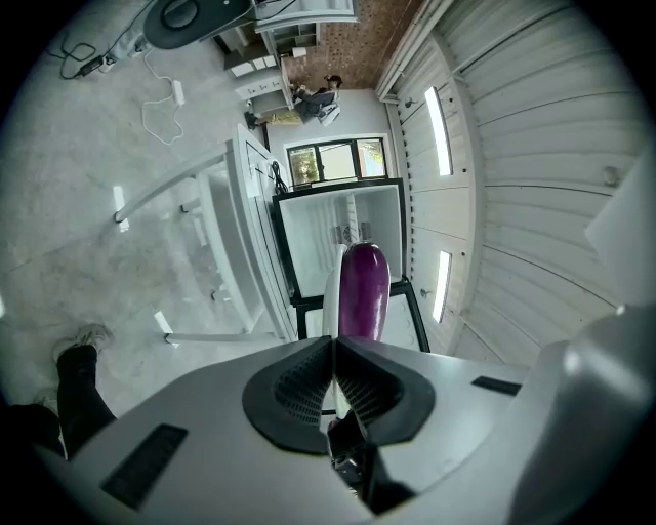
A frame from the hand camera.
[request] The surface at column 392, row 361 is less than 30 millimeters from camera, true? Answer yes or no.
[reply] No
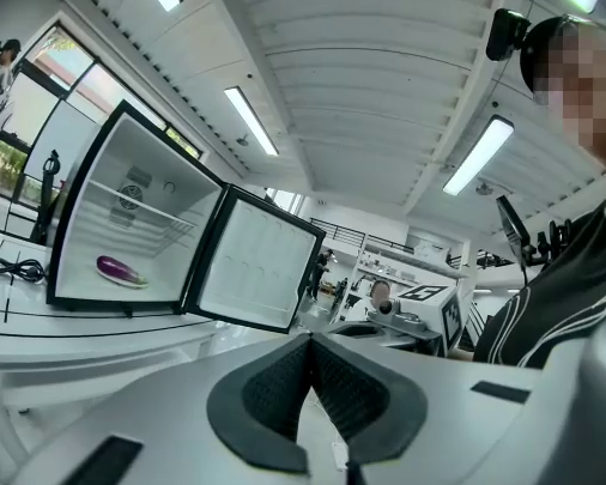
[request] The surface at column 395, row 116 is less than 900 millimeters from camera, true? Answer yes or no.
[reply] No
